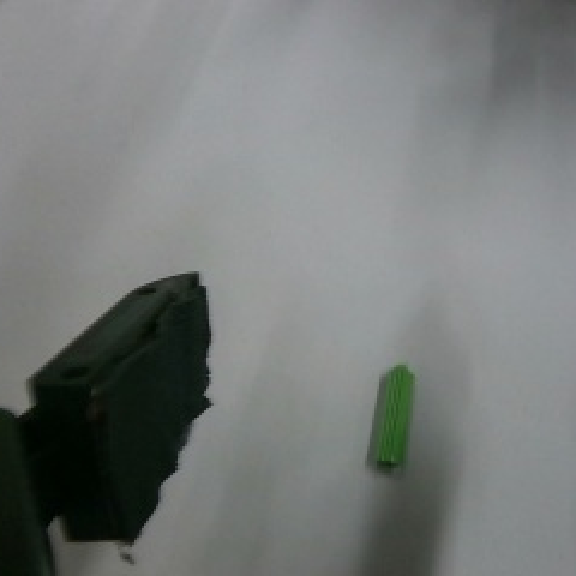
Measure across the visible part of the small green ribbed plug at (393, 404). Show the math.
Real size: about 2.7 cm
Edges: (384, 471), (399, 367)
Apparent size = sqrt((399 - 384)^2 + (471 - 367)^2) = 105 px
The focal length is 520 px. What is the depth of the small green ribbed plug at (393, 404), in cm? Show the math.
Distance = focal length * real size / apparent size = 520 * 2.7 / 105 = 13.4 cm
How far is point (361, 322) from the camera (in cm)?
14.6
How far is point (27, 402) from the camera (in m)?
0.118
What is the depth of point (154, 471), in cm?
7.5
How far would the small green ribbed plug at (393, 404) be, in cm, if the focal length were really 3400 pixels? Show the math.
Distance = focal length * real size / apparent size = 3400 * 2.7 / 105 = 87.4 cm
